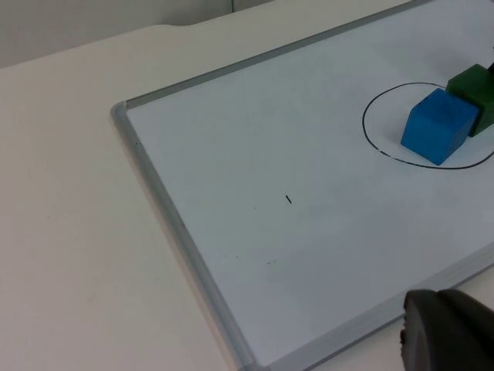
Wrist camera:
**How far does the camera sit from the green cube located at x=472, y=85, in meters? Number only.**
0.505

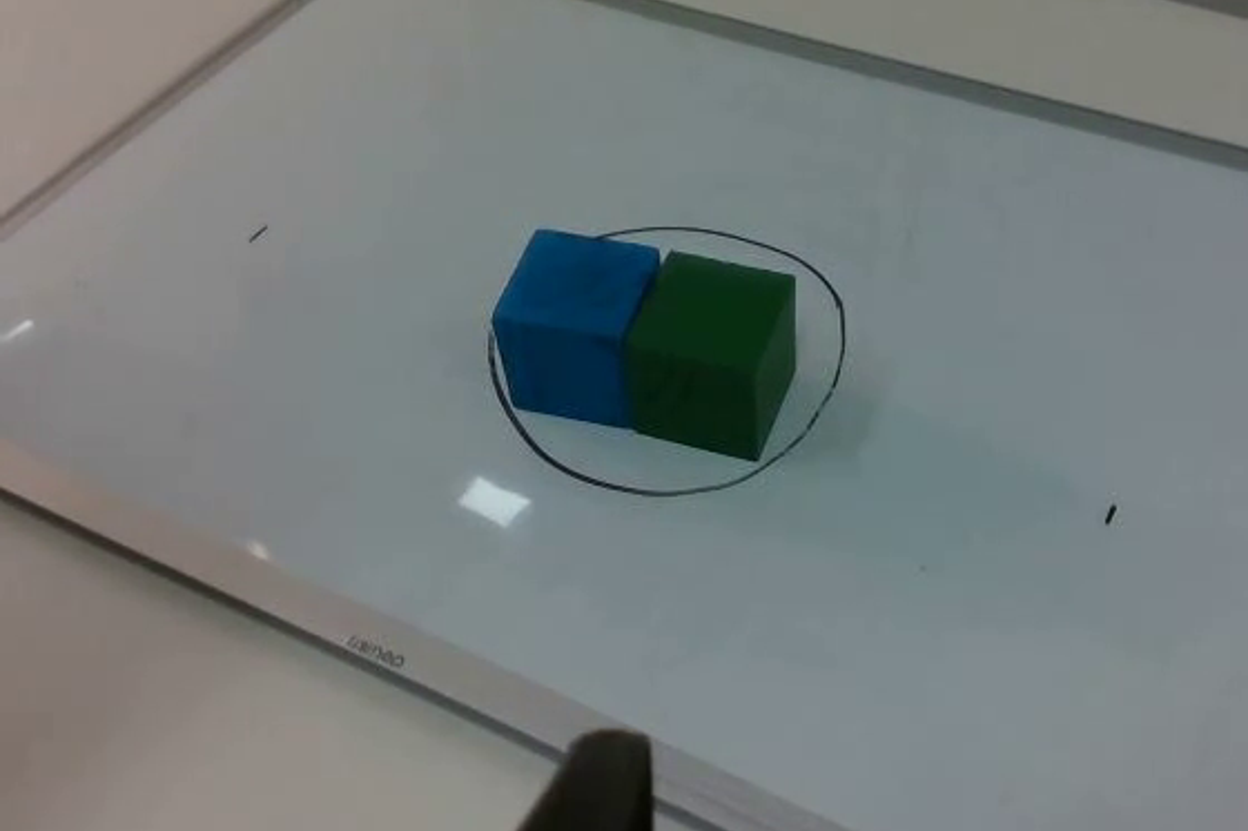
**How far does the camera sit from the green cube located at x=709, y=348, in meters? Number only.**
0.466

